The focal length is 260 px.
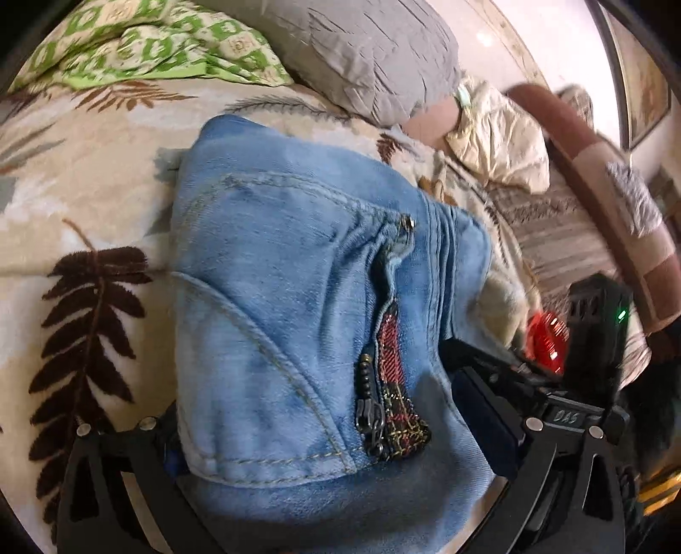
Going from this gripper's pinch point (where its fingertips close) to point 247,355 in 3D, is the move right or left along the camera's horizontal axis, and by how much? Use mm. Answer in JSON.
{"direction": "left", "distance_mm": 24}

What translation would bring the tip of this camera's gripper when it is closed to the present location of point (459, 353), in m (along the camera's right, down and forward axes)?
(0.070, 0.000, 0.008)

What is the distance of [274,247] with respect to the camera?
0.266 ft

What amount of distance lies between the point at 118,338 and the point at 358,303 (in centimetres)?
10.7

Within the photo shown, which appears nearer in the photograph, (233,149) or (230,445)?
(230,445)

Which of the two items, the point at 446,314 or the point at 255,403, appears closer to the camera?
the point at 255,403

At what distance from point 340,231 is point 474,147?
0.700 meters

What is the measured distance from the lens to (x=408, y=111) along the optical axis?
13.58 inches

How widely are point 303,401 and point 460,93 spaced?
763mm

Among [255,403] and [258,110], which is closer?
[255,403]

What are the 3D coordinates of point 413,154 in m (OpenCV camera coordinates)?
(0.135, -0.253, 0.417)

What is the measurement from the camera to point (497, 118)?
0.521 m

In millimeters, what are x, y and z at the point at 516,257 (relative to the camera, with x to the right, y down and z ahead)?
(395, -81, 485)

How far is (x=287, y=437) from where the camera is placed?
0.062m

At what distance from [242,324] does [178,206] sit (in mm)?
62

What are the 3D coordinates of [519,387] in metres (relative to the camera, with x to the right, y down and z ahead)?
(0.091, 0.048, 0.103)

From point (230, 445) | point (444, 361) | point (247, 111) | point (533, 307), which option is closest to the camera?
point (230, 445)

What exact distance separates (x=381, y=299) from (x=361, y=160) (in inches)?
3.14

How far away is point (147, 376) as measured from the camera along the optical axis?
0.283 feet

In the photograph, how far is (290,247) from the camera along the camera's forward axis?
3.30 inches

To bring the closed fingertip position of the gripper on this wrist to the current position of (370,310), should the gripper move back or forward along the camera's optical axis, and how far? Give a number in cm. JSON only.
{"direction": "back", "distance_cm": 3.2}

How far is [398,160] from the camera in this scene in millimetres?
361

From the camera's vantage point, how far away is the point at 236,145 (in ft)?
0.321

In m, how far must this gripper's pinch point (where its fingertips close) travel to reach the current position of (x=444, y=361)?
0.063

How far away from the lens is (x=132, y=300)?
0.310ft

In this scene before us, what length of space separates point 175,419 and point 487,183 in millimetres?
844

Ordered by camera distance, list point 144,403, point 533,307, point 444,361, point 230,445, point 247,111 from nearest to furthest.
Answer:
point 230,445 → point 144,403 → point 444,361 → point 247,111 → point 533,307
